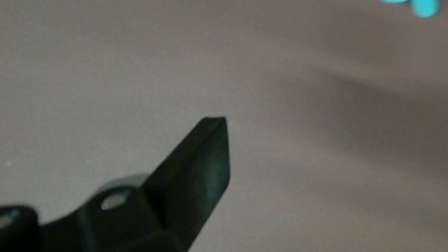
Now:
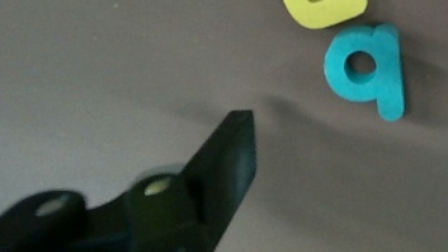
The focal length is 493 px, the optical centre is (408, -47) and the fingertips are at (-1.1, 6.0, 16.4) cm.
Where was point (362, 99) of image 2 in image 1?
[399, 0]
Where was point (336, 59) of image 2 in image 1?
out of view
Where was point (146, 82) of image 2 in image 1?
[223, 3]
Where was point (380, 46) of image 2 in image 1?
out of view
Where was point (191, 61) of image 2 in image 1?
out of view
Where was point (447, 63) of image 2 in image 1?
out of view
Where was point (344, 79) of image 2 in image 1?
out of view
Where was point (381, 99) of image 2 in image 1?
out of view
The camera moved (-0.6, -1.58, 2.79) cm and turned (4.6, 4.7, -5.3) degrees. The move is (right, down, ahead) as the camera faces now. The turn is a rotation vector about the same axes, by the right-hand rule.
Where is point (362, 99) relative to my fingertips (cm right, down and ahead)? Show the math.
Same point in image 1: (399, 0)
Lens distortion: small
With the camera's turn undone = (399, 0) rotated by (-4.6, -4.7, 5.3) degrees = (352, 38)
Shift in y = 38 - 99 = -61 px
Pixels from centre = 38 - (-47) = 85 px
Depth = (focal length * move down - pixels from centre * move ahead) / shift = (493 * (-1.58) - 85 * 2.79) / (-61) = (-778.94 - 237.15) / (-61) = -1016.09 / (-61) = 16.7 cm
Right of the camera = (x - centre x) * depth / focal length = (362 - 408) * 16.7 / 493 = -1.6 cm
Down from the camera = (y - centre y) * depth / focal length = (99 - (-47)) * 16.7 / 493 = 4.9 cm
Offset = (right, down, depth) - fingertips = (-1.6, 4.9, 16.7) - (-1.1, 6.0, 16.4) = (-0.5, -1.1, 0.3) cm
If I closed now, would that point be between the fingertips? yes
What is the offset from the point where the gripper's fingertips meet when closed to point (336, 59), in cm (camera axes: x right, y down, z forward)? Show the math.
Same point in image 1: out of view, so can't triangulate
Depth by eye ~ 15.8 cm
Right of the camera = (x - centre x) * depth / focal length = (336 - 408) * 15.8 / 493 = -2.3 cm
Down from the camera = (y - centre y) * depth / focal length = (59 - (-47)) * 15.8 / 493 = 3.4 cm
Offset = (right, down, depth) - fingertips = (-2.3, 3.4, 15.8) - (-1.1, 6.0, 16.4) = (-1.2, -2.6, -0.6) cm
If I closed now, would that point be between the fingertips? no
